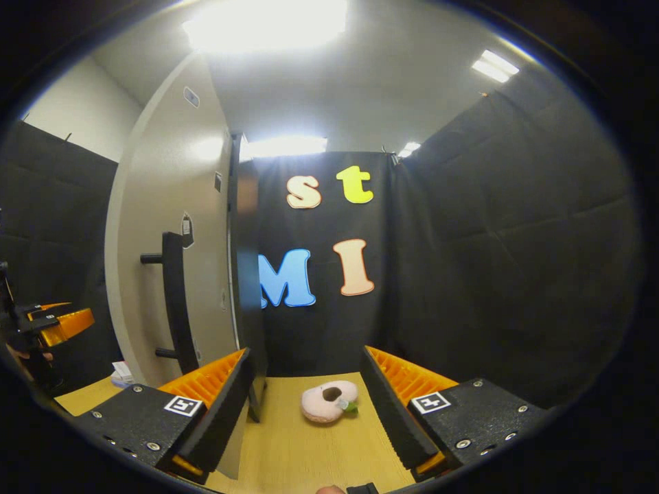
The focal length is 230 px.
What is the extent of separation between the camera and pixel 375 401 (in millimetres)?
97

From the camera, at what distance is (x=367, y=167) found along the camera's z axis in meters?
1.185

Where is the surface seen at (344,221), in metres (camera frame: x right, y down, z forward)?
(0.073, -0.142, 1.055)

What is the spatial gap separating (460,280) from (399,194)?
1.939ft

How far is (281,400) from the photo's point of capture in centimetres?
56.2

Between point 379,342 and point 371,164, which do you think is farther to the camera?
point 371,164

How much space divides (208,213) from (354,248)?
75.3cm

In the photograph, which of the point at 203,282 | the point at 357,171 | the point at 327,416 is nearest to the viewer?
the point at 203,282

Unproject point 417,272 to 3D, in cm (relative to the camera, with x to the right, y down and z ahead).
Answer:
(37.4, 11.7, 86.9)

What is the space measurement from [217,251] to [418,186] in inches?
35.93

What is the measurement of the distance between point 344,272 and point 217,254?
26.17 inches

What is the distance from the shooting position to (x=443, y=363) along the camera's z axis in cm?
62.1

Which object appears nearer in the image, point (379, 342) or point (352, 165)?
point (379, 342)

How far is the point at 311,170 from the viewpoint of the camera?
1.140 metres

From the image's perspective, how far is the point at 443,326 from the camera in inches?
27.01

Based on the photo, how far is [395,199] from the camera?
1084 millimetres

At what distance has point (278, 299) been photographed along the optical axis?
90.5 centimetres

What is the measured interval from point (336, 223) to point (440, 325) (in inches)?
27.38

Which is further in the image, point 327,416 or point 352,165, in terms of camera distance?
point 352,165

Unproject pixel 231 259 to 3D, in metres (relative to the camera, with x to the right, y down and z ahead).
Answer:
(-0.205, 0.030, 0.426)

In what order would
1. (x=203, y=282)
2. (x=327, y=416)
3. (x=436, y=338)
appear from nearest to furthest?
(x=203, y=282), (x=327, y=416), (x=436, y=338)

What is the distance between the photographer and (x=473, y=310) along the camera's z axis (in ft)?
1.963

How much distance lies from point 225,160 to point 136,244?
1.234 feet
